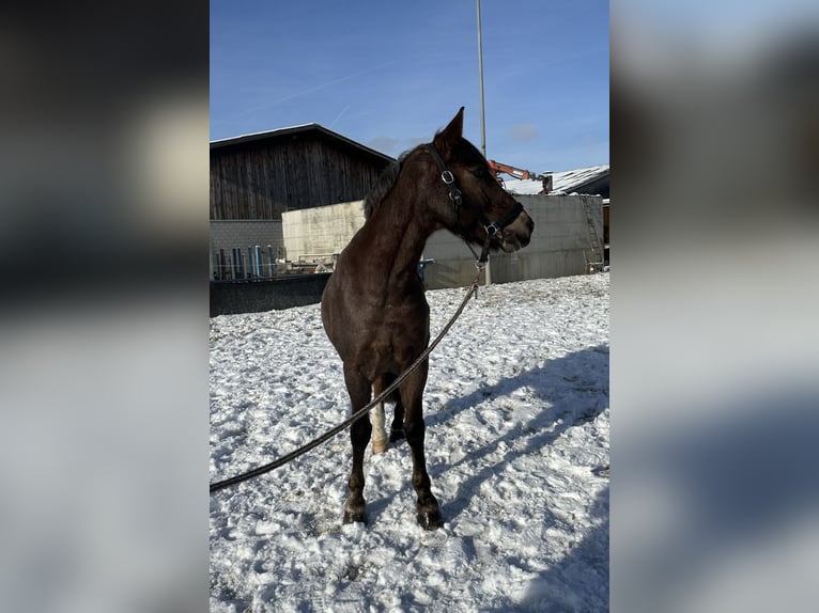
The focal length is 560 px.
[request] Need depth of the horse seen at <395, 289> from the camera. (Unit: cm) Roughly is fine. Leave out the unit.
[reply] 252
